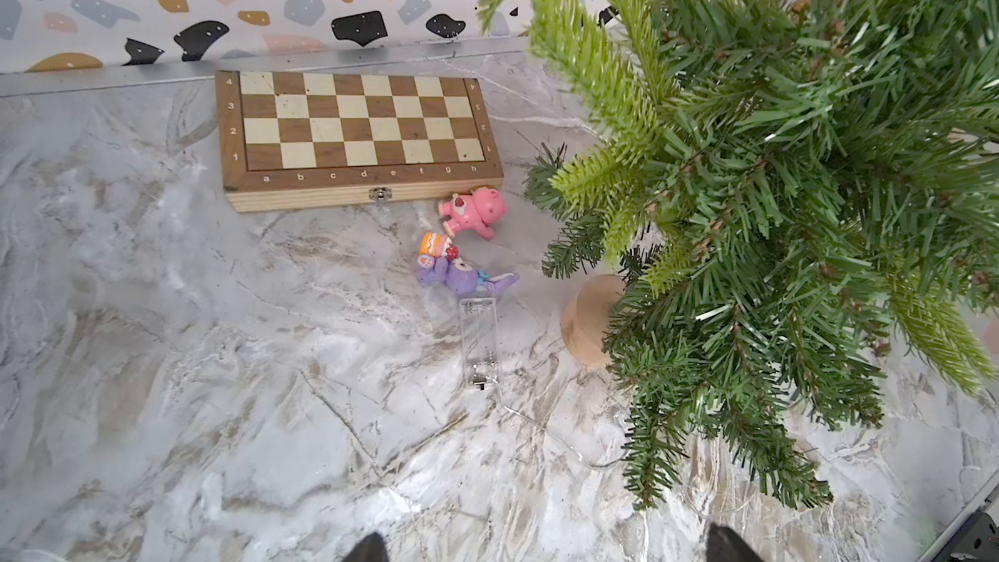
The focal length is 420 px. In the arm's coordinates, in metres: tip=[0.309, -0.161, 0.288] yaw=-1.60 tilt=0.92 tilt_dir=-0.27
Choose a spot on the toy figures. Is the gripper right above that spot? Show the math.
Toy figures: pixel (453, 277)
Spot straight below the gripper: (450, 525)
Error right in the picture ≈ -0.018 m
Error up in the picture ≈ 0.191 m
Picture right, in the arm's axes = (cos(yaw), sin(yaw)) = (cos(-1.60), sin(-1.60)) = (-0.029, -1.000)
Picture up, in the arm's axes = (-sin(yaw), cos(yaw)) = (1.000, -0.029)
Move = error right × picture right + error up × picture up = -0.018 × (-0.029, -1.000) + 0.191 × (1.000, -0.029) = (0.192, 0.012) m
Target = tip + move = (0.309, -0.161) + (0.192, 0.012) = (0.501, -0.149) m
Distance to move = √(0.192² + 0.012²) = 0.192 m
Lined up (within 0.02 m)? 0.192 ≥ 0.02, so no
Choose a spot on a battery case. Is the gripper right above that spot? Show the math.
Battery case: pixel (478, 337)
Spot straight below the gripper: (450, 525)
Error right in the picture ≈ 0.012 m
Error up in the picture ≈ 0.148 m
Picture right, in the arm's axes = (cos(yaw), sin(yaw)) = (cos(-1.60), sin(-1.60)) = (-0.029, -1.000)
Picture up, in the arm's axes = (-sin(yaw), cos(yaw)) = (1.000, -0.029)
Move = error right × picture right + error up × picture up = 0.012 × (-0.029, -1.000) + 0.148 × (1.000, -0.029) = (0.148, -0.016) m
Target = tip + move = (0.309, -0.161) + (0.148, -0.016) = (0.457, -0.177) m
Distance to move = √(0.148² + (-0.016)²) = 0.149 m
Lined up (within 0.02 m)? 0.149 ≥ 0.02, so no
